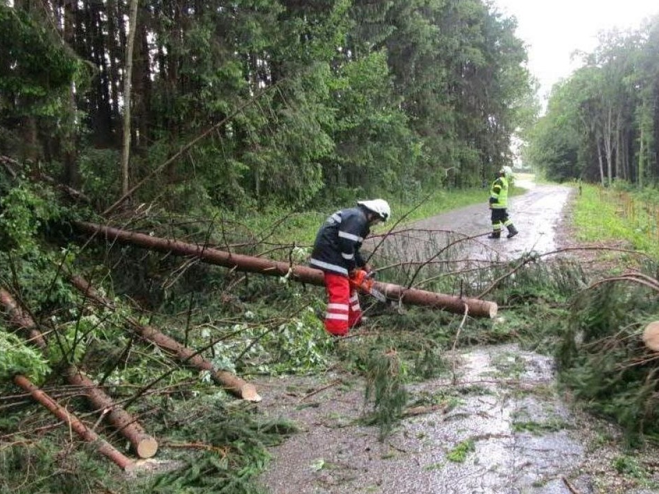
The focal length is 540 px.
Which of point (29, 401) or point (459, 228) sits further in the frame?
point (459, 228)

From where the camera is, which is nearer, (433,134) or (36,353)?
(36,353)

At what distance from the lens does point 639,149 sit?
157ft

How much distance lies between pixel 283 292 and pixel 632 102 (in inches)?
1870

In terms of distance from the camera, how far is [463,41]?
2636 centimetres

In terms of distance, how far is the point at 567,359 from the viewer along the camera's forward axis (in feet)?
14.0

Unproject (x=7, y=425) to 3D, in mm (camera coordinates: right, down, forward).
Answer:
(-2149, 1194, 3711)

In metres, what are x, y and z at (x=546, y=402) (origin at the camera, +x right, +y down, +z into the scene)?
(1.58, 1.13, 3.91)

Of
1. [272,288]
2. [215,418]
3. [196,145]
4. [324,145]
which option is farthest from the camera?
[324,145]

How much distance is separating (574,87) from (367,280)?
48463 millimetres

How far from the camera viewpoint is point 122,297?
22.2ft

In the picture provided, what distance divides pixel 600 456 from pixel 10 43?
776 centimetres

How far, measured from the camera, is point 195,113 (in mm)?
10748

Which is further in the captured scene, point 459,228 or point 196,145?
point 459,228

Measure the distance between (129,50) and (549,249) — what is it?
7.70 meters

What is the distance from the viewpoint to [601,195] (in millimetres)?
31221

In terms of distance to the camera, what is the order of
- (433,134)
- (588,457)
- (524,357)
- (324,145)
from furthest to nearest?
(433,134), (324,145), (524,357), (588,457)

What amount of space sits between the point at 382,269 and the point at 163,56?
783 cm

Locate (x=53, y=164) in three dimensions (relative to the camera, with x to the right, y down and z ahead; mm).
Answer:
(-4204, -1258, 8459)

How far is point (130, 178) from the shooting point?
9.33 m

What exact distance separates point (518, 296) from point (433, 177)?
682 inches

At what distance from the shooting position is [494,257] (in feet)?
28.5

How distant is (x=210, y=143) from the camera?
32.4 ft
